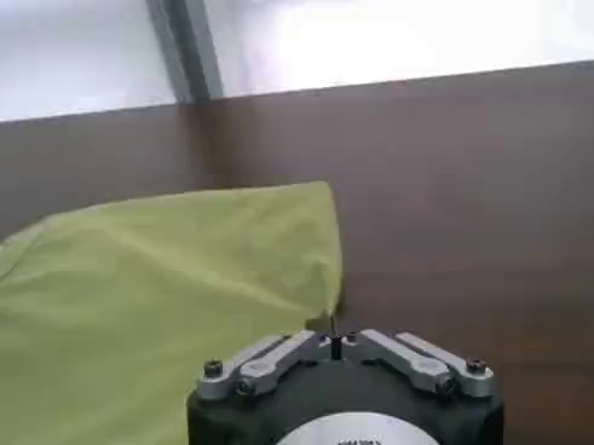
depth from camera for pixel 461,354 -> 20.2 centimetres
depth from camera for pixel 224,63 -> 75.8 centimetres
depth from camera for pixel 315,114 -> 49.9 centimetres
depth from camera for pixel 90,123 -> 59.5 centimetres
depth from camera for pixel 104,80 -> 77.1 centimetres
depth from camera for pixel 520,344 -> 20.1 centimetres
